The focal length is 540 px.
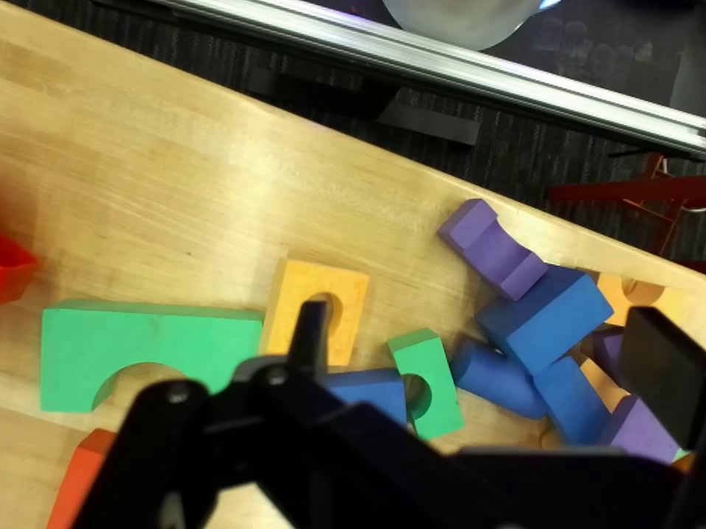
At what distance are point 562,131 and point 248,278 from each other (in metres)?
1.442

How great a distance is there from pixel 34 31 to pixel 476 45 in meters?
0.347

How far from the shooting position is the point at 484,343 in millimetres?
455

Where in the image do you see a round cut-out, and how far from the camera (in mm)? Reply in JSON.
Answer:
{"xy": [442, 383], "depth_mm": 415}

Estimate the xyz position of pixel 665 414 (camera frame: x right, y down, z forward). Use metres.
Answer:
(0.079, 0.038, 0.133)

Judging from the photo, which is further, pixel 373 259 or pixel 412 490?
pixel 373 259

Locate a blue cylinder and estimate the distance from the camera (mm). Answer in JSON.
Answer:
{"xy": [499, 383], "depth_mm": 413}

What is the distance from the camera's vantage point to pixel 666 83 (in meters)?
0.495

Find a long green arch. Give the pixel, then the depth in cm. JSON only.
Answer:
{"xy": [200, 338], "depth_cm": 40.2}

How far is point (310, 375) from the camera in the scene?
0.122 m

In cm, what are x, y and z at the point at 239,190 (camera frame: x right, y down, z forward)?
(-9.0, -5.9, 43.2)

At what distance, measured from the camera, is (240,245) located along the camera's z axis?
436 mm

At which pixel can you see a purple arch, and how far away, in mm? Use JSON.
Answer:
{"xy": [495, 249], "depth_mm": 420}

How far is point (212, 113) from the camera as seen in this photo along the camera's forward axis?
42.6 cm

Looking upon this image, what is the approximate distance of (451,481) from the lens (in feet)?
0.250

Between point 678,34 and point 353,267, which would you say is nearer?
point 353,267

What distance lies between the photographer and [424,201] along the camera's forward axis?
443mm

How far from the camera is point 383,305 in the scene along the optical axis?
0.447 meters

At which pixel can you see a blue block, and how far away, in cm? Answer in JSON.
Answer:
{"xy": [558, 324], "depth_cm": 37.6}

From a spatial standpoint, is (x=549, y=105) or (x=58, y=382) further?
(x=549, y=105)

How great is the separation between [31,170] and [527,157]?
1.440m

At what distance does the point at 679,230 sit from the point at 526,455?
1.746 meters
